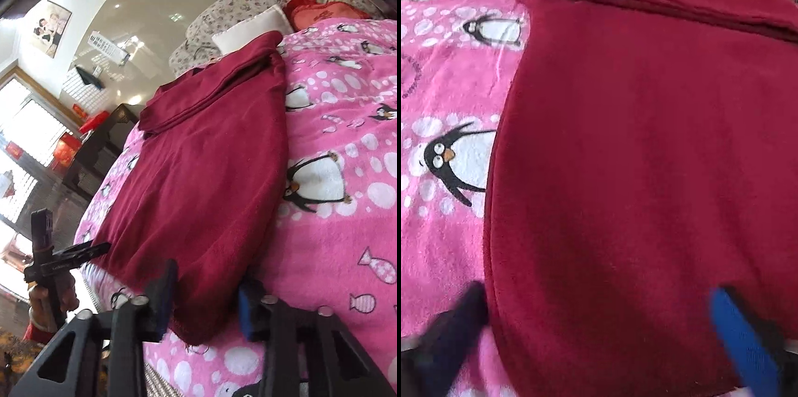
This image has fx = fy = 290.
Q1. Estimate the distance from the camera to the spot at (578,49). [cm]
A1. approx. 18.3 centimetres

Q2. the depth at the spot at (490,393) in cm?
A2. approx. 8.9 centimetres

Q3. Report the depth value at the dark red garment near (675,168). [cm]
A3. approx. 14.6 centimetres

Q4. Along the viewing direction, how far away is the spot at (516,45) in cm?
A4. approx. 19.1 centimetres

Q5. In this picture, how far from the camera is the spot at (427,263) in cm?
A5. approx. 11.2 centimetres

